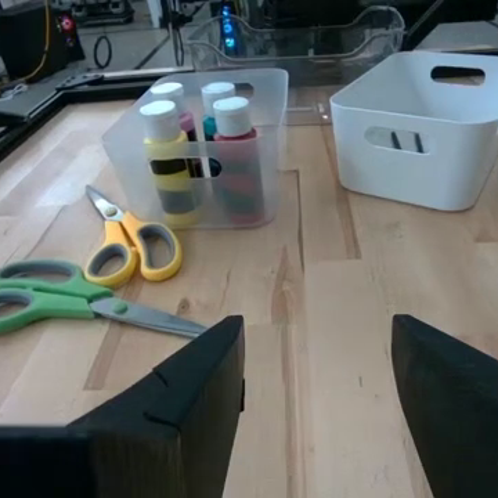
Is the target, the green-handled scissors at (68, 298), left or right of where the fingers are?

left

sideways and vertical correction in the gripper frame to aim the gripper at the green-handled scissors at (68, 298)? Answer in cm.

15.8 cm left, 8.0 cm down

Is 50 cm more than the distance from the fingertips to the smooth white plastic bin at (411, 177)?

yes

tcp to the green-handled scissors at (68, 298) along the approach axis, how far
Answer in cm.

18.4 cm

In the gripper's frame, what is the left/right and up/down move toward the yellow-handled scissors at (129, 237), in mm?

137 mm left, 60 mm down

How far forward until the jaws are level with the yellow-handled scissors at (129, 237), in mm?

261 mm

